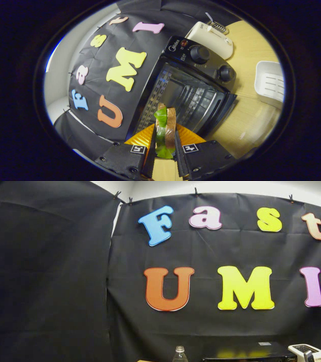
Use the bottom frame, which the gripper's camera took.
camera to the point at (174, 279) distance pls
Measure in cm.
94.7 cm

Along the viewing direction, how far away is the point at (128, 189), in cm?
135.1 cm

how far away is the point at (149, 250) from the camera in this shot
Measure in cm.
105.8 cm

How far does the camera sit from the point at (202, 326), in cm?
80.1 cm

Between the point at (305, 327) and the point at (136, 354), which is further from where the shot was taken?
the point at (136, 354)

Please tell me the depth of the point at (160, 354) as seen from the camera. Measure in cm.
82.0 cm

